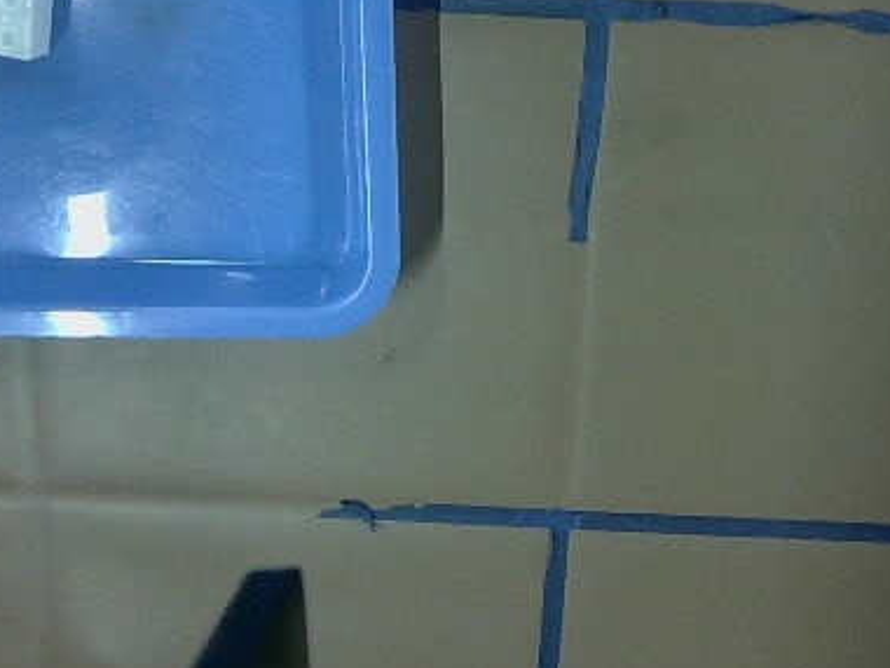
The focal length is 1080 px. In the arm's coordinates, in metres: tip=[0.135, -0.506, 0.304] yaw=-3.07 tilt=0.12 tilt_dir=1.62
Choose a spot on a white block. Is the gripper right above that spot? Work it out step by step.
White block: pixel (1, 8)
Spot straight below the gripper: (582, 177)
Error right in the picture ≈ -0.227 m
Error up in the picture ≈ 0.076 m
Picture right, in the arm's axes = (cos(yaw), sin(yaw)) = (cos(-3.07), sin(-3.07)) = (-0.997, -0.072)
Picture up, in the arm's axes = (-sin(yaw), cos(yaw)) = (0.072, -0.997)
Move = error right × picture right + error up × picture up = -0.227 × (-0.997, -0.072) + 0.076 × (0.072, -0.997) = (0.232, -0.059) m
New position = tip + move = (0.135, -0.506) + (0.232, -0.059) = (0.367, -0.565) m
Distance to move = √(0.232² + (-0.059)²) = 0.239 m
Lined up (within 0.02 m)? 0.239 ≥ 0.02, so no
